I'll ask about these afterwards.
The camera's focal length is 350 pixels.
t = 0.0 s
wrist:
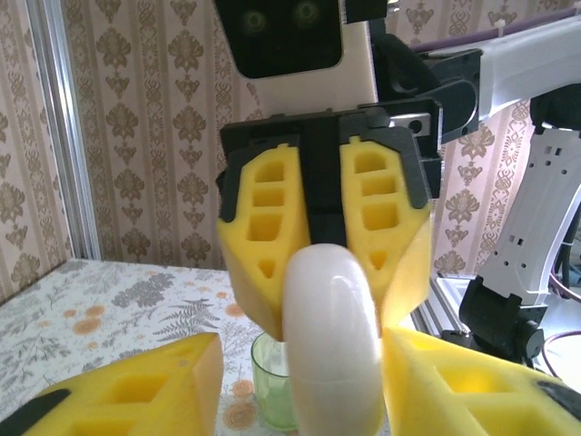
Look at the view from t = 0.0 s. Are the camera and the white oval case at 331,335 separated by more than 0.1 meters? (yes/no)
no
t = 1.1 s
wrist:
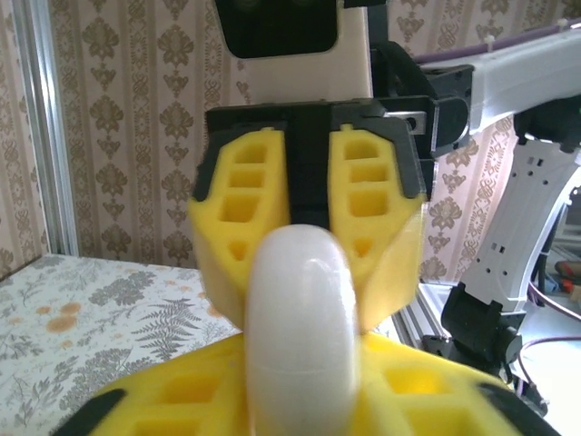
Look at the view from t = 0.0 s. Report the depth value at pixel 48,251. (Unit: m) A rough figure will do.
0.72 meters
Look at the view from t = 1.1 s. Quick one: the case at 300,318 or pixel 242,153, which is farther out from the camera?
pixel 242,153
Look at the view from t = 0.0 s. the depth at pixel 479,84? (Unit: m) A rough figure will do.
0.25 meters
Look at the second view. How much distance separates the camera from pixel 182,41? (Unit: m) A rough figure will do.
0.65 meters
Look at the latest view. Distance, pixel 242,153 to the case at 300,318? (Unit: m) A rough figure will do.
0.07 meters
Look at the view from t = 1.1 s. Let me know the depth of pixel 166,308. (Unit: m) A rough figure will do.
0.60 meters
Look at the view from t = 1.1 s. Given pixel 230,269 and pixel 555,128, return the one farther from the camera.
pixel 555,128
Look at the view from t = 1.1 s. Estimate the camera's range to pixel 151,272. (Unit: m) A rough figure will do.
0.70 meters
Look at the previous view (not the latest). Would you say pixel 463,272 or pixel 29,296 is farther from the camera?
pixel 463,272
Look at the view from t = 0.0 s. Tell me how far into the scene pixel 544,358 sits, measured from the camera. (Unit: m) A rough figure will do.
0.51 meters
